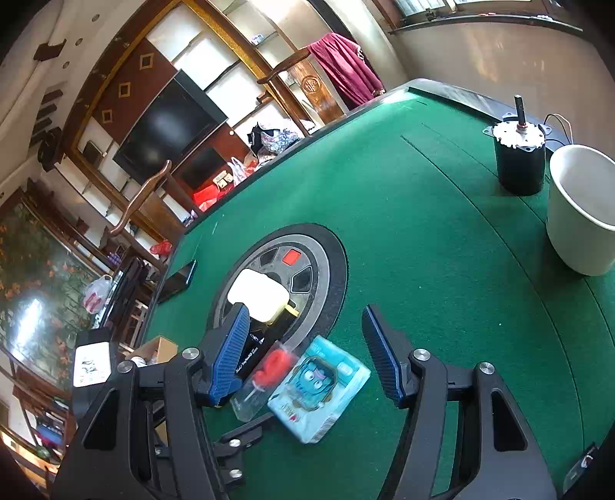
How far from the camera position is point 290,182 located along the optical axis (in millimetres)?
451

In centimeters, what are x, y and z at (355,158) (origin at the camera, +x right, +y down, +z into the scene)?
(8.4, -15.0, 36.1)

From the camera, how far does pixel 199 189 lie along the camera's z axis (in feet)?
7.582

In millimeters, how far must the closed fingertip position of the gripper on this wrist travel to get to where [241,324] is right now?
41

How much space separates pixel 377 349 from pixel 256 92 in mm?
2208

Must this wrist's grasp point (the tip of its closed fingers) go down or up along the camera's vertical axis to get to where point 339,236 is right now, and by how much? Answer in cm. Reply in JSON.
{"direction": "up", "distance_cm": 5.3}

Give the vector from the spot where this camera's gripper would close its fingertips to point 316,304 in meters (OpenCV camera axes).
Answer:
(0.012, 0.016, 0.100)

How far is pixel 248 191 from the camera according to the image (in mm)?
569

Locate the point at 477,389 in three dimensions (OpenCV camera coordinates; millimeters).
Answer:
(55, 44, 50)

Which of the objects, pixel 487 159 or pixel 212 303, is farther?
pixel 212 303

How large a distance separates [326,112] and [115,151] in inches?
94.34

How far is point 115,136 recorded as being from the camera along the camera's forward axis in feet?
5.594

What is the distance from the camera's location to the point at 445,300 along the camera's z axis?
0.155 m

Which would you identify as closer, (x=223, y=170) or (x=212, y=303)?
(x=212, y=303)

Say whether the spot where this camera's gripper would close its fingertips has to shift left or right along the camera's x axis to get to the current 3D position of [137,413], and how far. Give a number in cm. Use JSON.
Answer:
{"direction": "left", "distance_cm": 5.2}

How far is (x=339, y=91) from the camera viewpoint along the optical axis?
3.054ft

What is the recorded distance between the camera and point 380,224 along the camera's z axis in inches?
9.63

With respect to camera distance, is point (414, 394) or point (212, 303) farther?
point (212, 303)

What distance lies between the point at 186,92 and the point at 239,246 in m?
1.950

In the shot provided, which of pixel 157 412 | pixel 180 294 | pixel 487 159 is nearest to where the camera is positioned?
pixel 157 412

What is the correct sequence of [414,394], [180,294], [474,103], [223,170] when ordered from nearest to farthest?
[414,394]
[474,103]
[180,294]
[223,170]

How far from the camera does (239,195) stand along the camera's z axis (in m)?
0.591

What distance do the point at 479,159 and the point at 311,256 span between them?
9.33 inches

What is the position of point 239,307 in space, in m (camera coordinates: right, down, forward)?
(-0.030, 0.026, 0.105)

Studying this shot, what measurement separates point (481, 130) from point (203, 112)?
209.7 centimetres

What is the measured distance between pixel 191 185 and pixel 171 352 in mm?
2366

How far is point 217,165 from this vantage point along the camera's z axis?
2149 mm
